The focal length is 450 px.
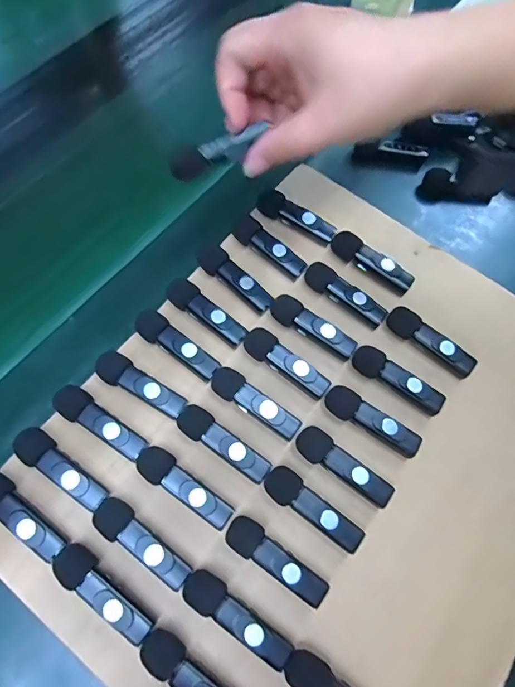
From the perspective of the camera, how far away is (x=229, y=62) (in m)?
0.243

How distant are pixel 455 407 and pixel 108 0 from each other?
75.4cm

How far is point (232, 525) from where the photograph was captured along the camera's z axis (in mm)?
258

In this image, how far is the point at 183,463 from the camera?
27.9 centimetres

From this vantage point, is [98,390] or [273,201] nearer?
[98,390]

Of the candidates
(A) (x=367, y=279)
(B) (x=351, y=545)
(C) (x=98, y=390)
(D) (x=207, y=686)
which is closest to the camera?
(D) (x=207, y=686)

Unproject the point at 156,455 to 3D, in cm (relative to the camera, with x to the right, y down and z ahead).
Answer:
(-6.1, 6.8, 27.1)

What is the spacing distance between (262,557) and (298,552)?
0.025m

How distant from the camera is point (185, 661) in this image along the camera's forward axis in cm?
23.2

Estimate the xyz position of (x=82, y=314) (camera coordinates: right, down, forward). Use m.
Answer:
(-0.133, -0.022, 0.338)

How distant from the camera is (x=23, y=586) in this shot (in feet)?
0.819

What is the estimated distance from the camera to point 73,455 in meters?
0.274

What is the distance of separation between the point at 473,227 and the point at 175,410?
29.4cm

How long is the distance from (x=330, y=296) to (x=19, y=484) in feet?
0.761

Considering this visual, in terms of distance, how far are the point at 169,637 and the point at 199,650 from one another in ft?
0.065

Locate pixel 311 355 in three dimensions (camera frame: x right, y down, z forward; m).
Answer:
(0.038, 0.008, 0.312)

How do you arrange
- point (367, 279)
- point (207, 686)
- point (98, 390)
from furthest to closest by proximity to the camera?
point (367, 279), point (98, 390), point (207, 686)

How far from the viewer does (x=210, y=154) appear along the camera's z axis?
26.4cm

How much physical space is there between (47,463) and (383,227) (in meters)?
0.289

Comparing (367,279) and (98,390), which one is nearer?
(98,390)

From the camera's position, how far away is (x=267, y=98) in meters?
0.280

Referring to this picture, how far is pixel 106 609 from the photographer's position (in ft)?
0.765

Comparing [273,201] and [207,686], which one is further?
[273,201]
